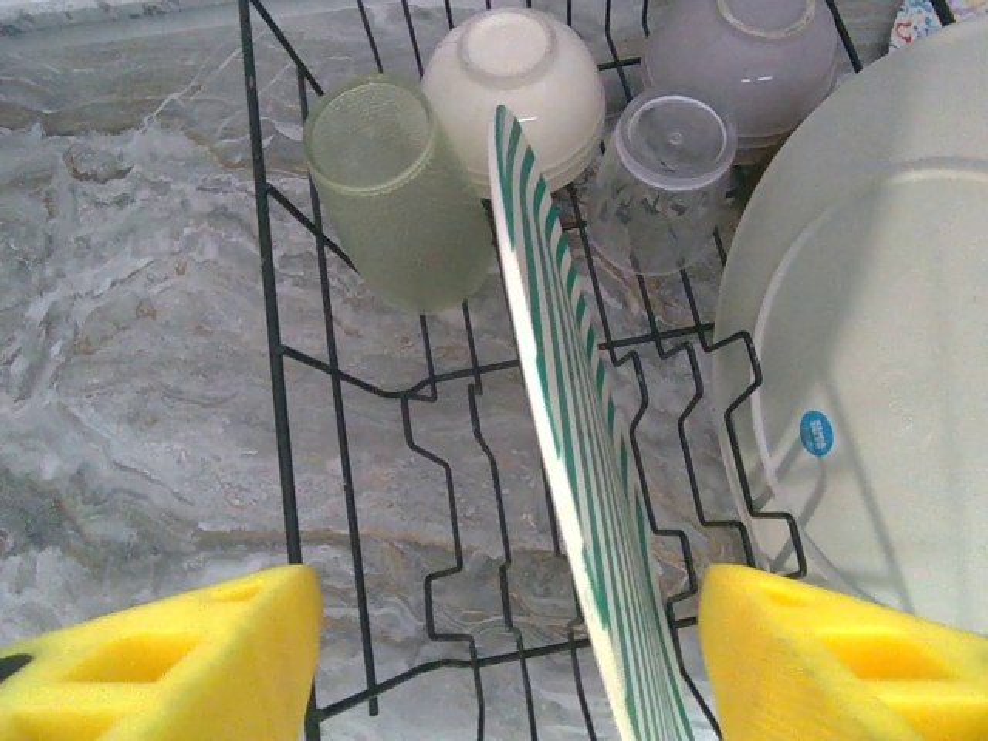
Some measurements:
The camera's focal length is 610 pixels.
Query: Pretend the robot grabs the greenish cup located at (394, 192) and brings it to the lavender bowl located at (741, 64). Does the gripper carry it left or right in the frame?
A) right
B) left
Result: A)
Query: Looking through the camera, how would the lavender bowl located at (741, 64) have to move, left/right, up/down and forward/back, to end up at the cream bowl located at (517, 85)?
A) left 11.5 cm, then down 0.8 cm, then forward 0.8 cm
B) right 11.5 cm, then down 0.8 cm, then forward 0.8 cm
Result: A)
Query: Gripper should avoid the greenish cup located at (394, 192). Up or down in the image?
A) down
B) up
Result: A)
